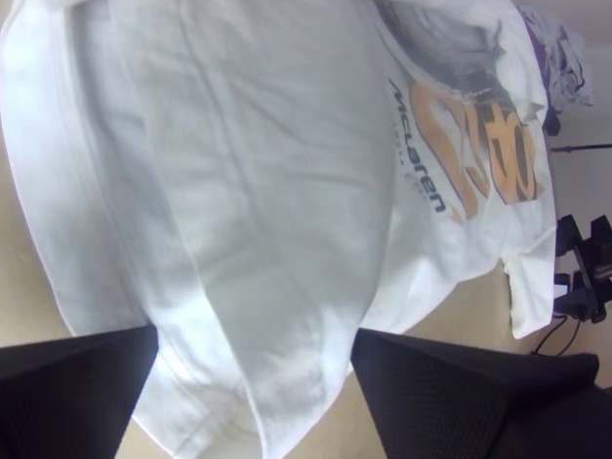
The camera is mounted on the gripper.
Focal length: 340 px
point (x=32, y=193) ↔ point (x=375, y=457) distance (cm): 25
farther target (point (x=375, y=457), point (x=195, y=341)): point (x=375, y=457)
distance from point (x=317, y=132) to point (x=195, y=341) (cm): 10
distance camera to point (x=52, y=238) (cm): 9
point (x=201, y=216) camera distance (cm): 11
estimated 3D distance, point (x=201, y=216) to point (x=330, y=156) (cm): 6
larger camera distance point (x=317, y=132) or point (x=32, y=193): point (x=317, y=132)
